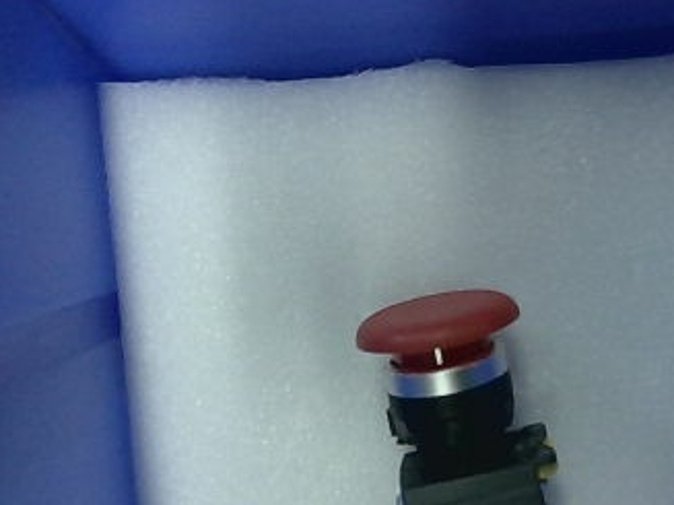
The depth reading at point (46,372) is 21.4 centimetres.
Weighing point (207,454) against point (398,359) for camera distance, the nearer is point (398,359).
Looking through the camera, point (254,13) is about 22.4 centimetres away.
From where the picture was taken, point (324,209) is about 24.5 centimetres away.
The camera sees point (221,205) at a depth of 24.8 centimetres.
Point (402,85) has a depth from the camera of 24.1 centimetres.
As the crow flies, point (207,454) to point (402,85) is 10.8 centimetres.
